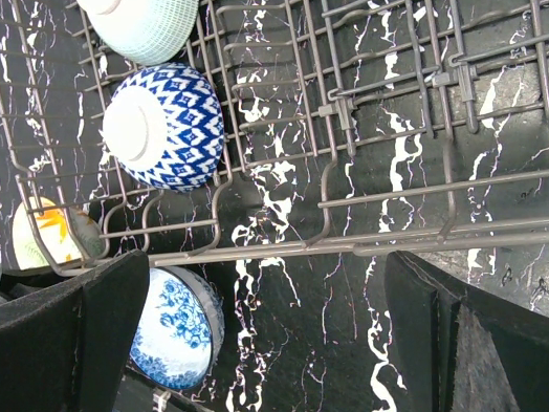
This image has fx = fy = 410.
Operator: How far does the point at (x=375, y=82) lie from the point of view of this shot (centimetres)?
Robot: 29.4 centimetres
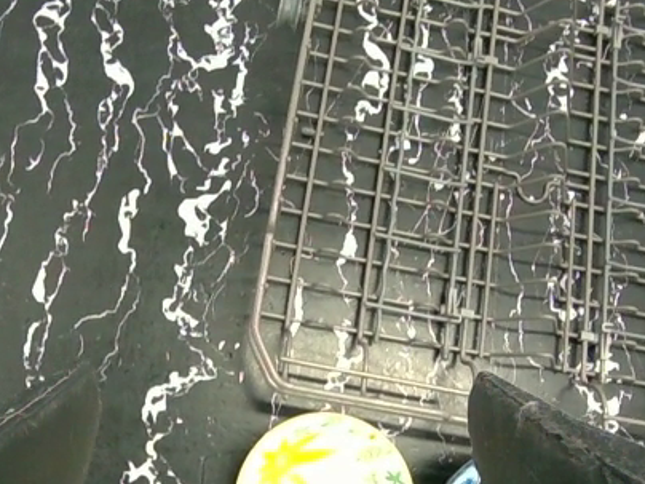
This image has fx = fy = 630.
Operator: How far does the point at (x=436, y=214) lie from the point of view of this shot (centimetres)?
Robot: 53.4 centimetres
